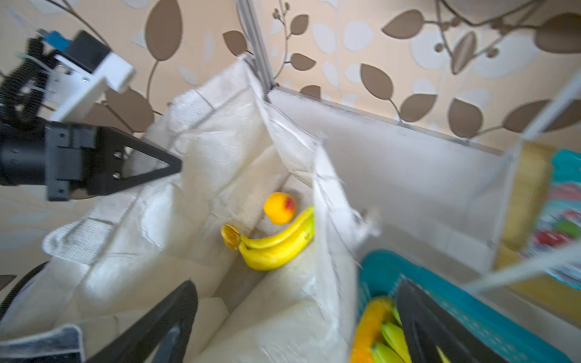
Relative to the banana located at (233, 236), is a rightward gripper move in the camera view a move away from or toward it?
away from

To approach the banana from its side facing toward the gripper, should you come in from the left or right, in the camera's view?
right

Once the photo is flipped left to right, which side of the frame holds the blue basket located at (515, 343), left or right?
left

